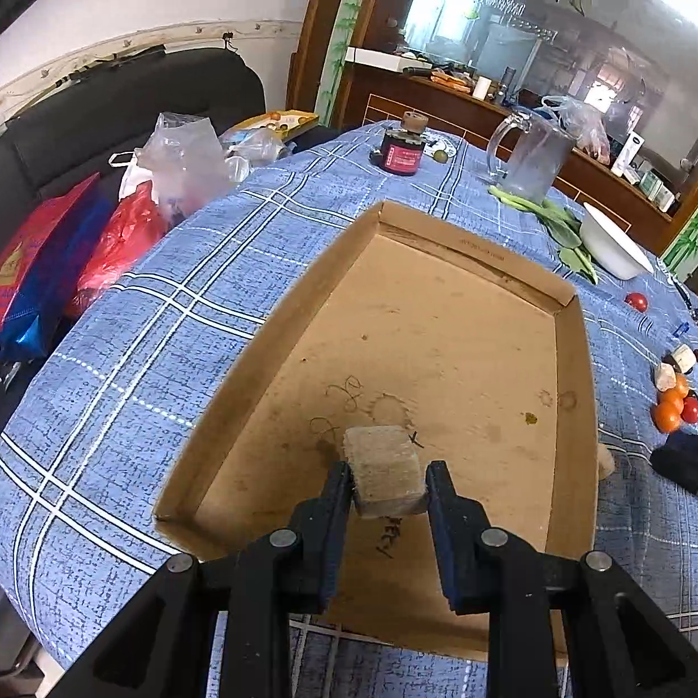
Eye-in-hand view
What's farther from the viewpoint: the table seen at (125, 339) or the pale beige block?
The table.
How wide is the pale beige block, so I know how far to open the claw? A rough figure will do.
0.02 metres.
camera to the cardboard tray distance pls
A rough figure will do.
0.16 metres.
